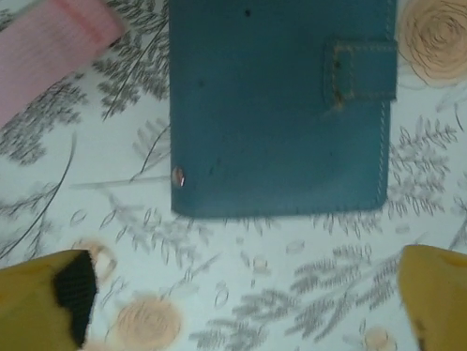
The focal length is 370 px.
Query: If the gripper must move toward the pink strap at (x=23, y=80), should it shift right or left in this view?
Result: Left
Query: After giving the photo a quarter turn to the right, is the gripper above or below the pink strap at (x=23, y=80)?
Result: Below
